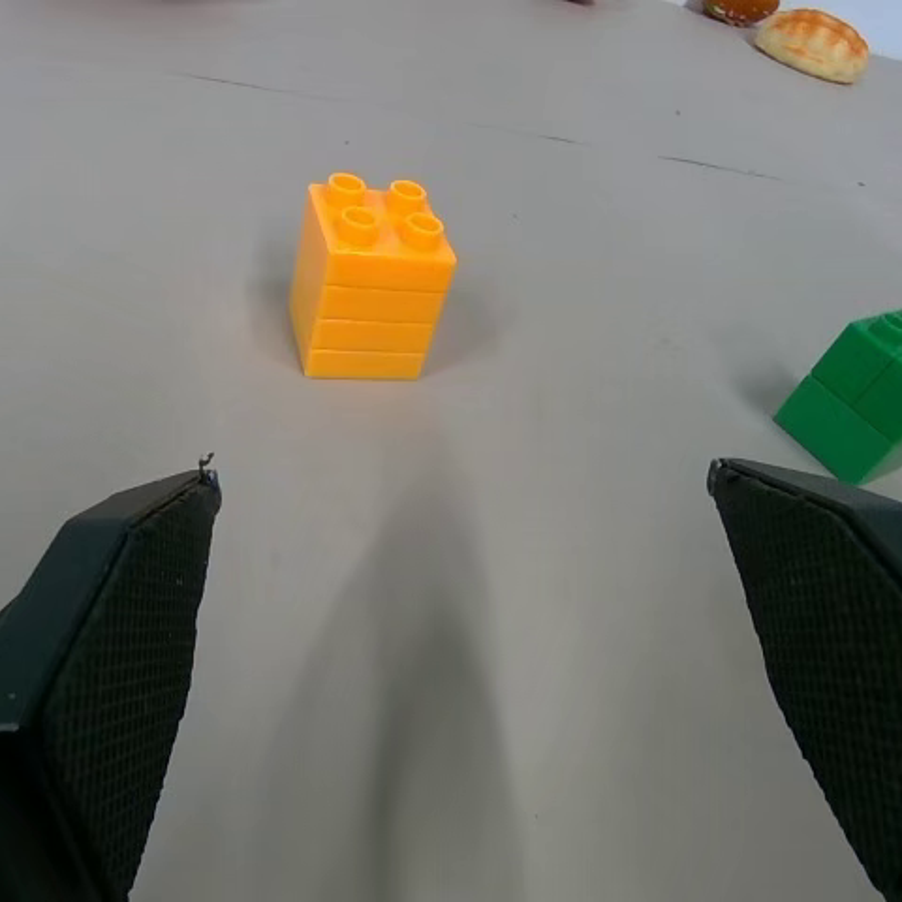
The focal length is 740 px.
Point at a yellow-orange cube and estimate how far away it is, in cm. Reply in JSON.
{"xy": [369, 282], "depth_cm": 17.3}
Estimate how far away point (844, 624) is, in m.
0.072
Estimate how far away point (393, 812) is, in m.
0.122
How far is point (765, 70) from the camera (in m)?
0.564
